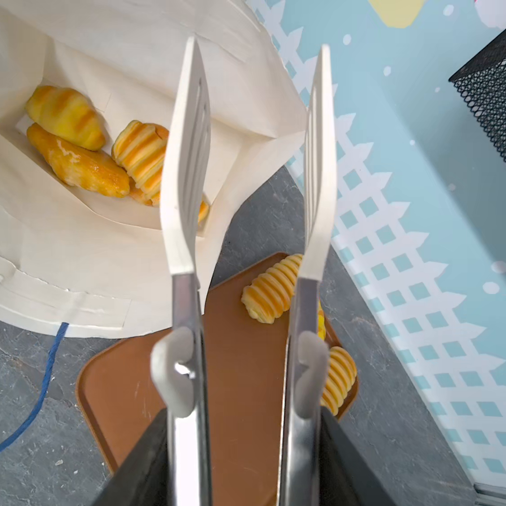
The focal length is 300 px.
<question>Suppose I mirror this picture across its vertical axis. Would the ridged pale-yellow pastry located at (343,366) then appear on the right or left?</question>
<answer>left</answer>
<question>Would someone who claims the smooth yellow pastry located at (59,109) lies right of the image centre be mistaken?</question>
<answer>yes</answer>
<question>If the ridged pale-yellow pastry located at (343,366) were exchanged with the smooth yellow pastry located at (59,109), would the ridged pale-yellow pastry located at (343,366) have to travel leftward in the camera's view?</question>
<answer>yes</answer>
